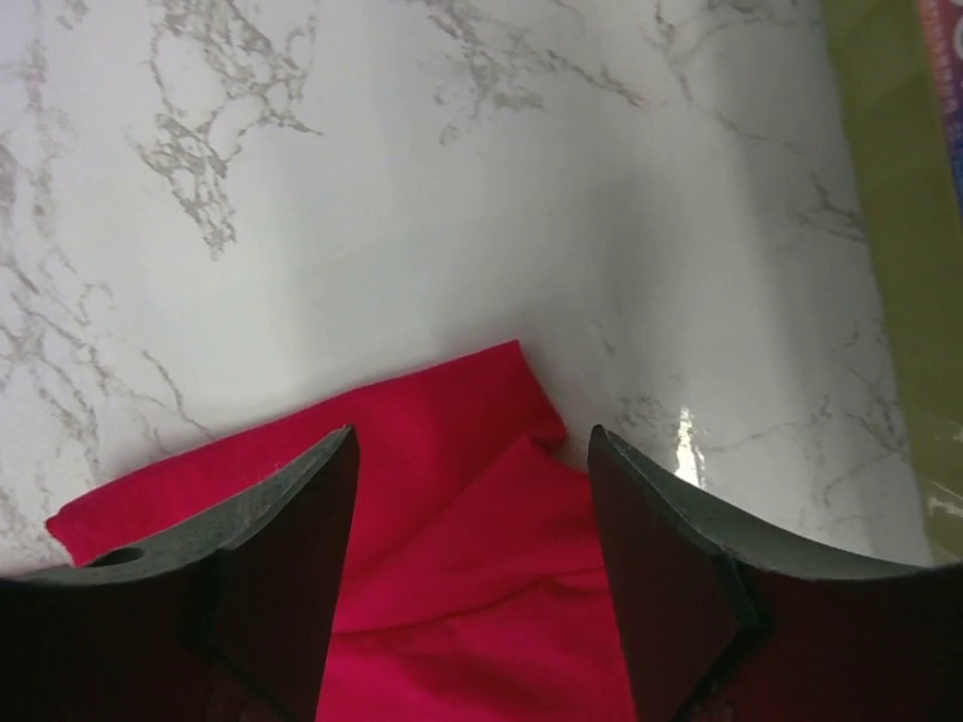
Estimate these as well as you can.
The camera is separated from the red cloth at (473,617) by 8 inches.
